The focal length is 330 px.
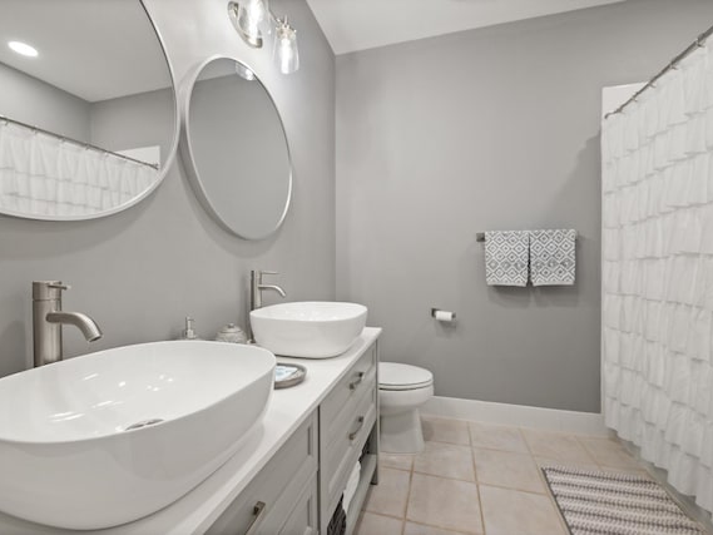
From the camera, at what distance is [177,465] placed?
15.4 inches

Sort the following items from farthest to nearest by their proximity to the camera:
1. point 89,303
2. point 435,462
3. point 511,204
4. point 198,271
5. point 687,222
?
point 511,204, point 435,462, point 687,222, point 198,271, point 89,303

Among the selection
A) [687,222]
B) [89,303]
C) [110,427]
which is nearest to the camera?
[110,427]

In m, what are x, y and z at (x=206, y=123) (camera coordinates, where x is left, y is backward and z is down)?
(0.50, -1.11, -0.48)

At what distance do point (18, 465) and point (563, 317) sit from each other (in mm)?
2394

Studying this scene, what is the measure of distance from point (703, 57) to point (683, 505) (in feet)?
6.07

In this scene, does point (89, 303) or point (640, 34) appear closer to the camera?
point (89, 303)

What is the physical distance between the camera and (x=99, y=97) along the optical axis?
0.80 metres

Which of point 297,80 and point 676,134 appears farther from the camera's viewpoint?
point 297,80

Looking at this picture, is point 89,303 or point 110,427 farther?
point 89,303

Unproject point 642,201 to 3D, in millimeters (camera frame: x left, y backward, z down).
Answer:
(-1392, -1615, -322)

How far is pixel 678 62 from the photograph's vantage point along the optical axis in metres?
1.39

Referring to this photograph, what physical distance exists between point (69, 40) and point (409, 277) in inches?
78.2

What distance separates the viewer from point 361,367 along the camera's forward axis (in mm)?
1266

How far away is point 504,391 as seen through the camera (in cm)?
218

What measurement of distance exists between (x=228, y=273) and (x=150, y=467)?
92 cm

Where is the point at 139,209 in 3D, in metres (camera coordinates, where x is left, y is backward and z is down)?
(0.57, -0.88, -0.15)

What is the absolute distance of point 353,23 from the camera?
7.16 ft

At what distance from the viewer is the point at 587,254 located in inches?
80.3

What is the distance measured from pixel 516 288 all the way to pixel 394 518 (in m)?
1.48

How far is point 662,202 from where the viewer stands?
147 cm

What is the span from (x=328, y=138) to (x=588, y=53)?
66.5 inches

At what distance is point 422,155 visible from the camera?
91.4 inches
